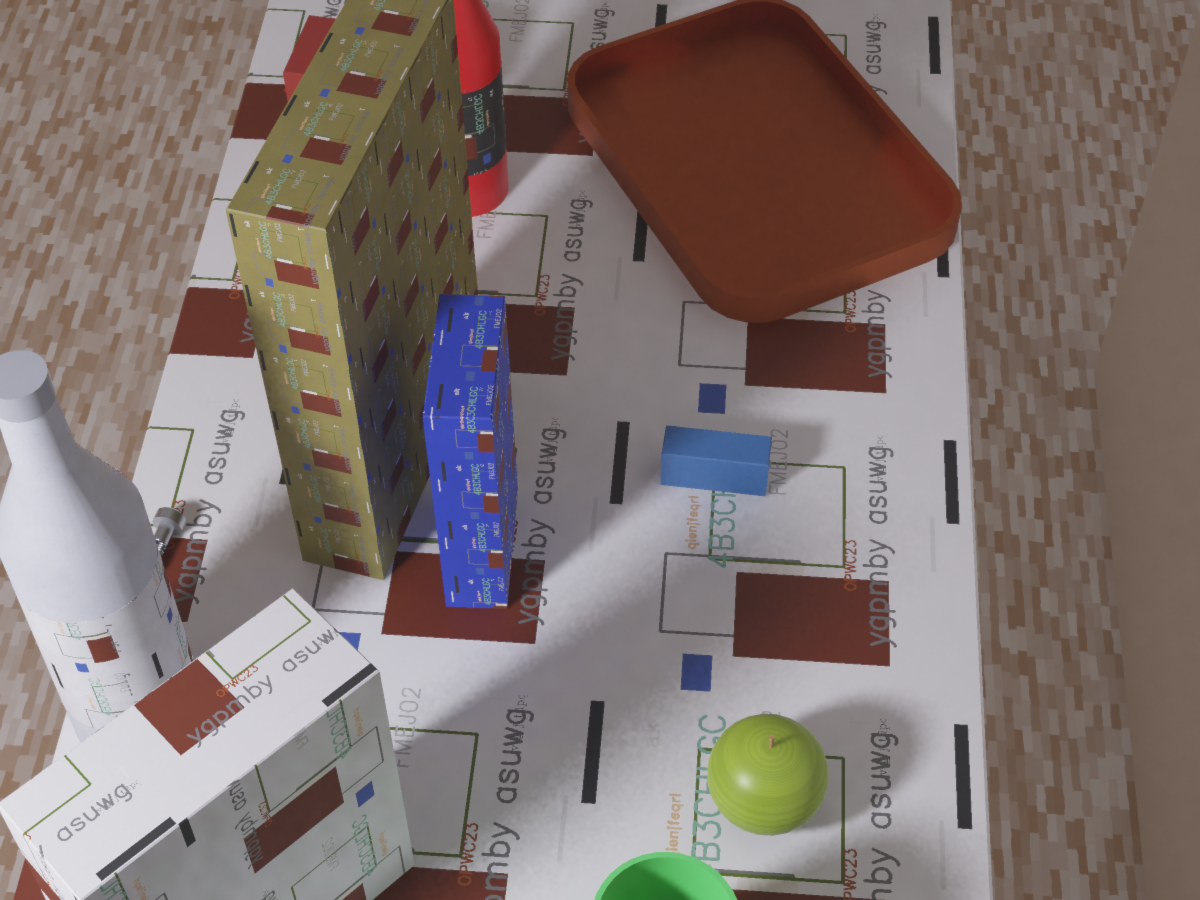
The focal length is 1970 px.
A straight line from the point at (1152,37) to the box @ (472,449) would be 2001 mm long.
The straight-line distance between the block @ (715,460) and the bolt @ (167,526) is 341 mm.
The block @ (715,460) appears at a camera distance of 1219 mm.
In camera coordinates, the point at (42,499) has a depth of 956 mm.
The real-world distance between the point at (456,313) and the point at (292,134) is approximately 144 mm.
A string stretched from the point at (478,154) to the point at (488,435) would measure 354 mm.
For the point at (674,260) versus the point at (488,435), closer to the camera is the point at (488,435).
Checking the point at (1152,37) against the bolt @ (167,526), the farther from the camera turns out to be the point at (1152,37).
